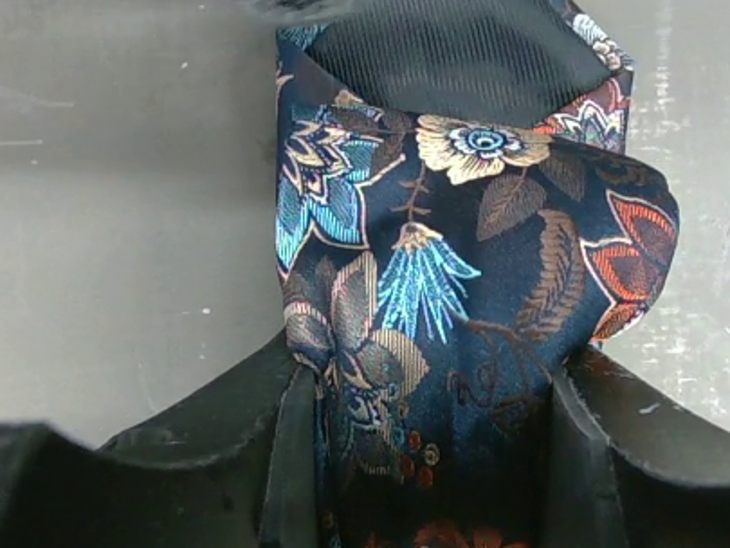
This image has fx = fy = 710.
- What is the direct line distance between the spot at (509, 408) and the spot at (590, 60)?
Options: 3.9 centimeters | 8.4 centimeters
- 8.4 centimeters
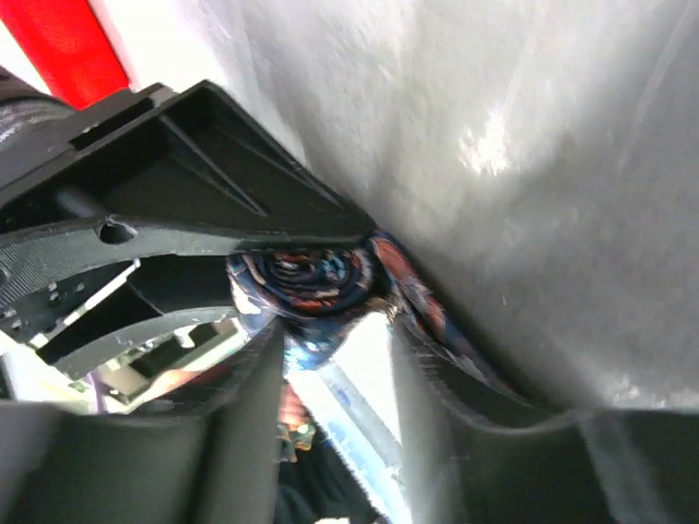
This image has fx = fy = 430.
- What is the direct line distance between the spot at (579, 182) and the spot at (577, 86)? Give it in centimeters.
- 1.6 centimeters
